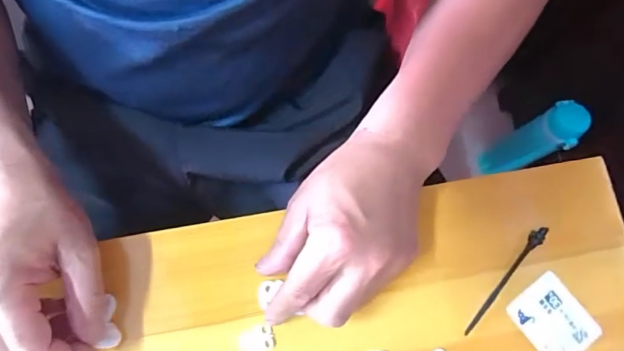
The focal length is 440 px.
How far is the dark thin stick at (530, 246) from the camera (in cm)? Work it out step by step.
Edges: (540, 227), (467, 335)
Physical span: about 10.0 cm
Span in pixels = sqrt((540 - 467)^2 + (335 - 227)^2) = 130 px
Depth = focal length * physical span / span in pixels = 440 * 10.0 / 130 = 33.8 cm
